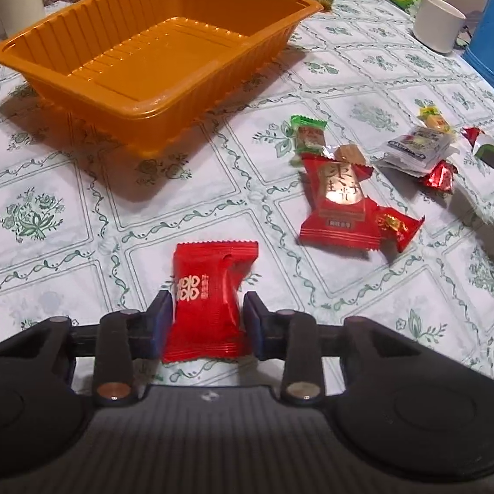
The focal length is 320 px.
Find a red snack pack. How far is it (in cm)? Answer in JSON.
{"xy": [207, 300], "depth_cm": 14.7}
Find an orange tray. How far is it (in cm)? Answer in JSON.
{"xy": [148, 52], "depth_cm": 31.7}
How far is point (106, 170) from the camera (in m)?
0.225
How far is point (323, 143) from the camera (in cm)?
23.0
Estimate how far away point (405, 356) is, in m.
0.064
